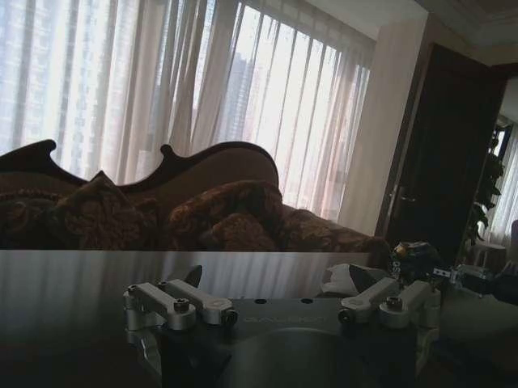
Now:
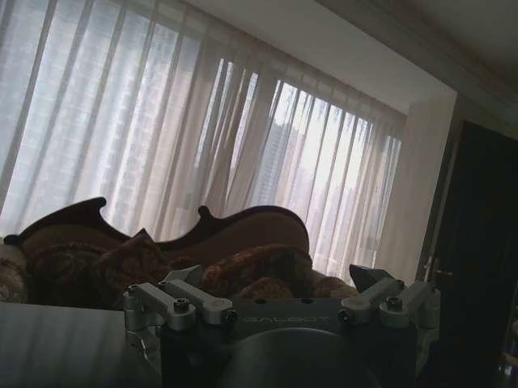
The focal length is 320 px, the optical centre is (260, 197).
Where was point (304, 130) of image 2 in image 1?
[270, 60]
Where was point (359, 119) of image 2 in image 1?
[327, 46]
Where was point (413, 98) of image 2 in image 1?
[383, 20]
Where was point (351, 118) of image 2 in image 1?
[319, 45]
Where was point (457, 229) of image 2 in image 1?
[422, 156]
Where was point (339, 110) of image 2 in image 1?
[306, 36]
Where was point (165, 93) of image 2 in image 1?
[110, 18]
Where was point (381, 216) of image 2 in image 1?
[350, 149]
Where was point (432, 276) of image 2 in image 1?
[397, 202]
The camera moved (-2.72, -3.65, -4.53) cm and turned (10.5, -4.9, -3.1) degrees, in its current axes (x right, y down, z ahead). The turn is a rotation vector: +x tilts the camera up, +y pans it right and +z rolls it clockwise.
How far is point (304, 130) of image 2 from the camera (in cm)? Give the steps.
Same point in image 1: (270, 60)
Lens distortion: small
With the camera's turn undone = (270, 60) rotated by (-10.5, 4.9, 3.1) degrees = (302, 126)
Parallax in y = 126 - 130 = -4 px, too small to triangulate
Depth by eye ≈ 285.0 cm
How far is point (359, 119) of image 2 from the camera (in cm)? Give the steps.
Same point in image 1: (327, 46)
Lens distortion: small
With the camera's turn undone = (327, 46) rotated by (-10.5, 4.9, 3.1) degrees = (357, 115)
Parallax in y = 115 - 119 = -4 px, too small to triangulate
Depth by eye ≈ 312.3 cm
